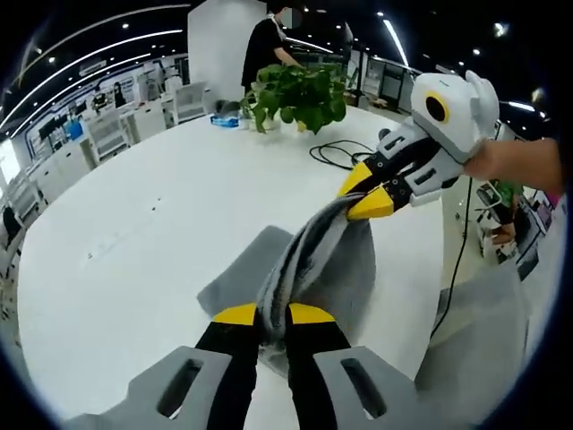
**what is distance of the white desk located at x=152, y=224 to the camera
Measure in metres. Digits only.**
0.334

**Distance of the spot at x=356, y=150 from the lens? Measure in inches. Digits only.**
25.1

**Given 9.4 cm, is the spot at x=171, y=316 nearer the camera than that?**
no

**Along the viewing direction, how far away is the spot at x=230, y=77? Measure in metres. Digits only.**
2.260

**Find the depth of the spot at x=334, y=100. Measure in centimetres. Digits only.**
49.6

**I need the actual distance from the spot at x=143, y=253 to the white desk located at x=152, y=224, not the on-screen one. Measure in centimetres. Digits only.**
7.6

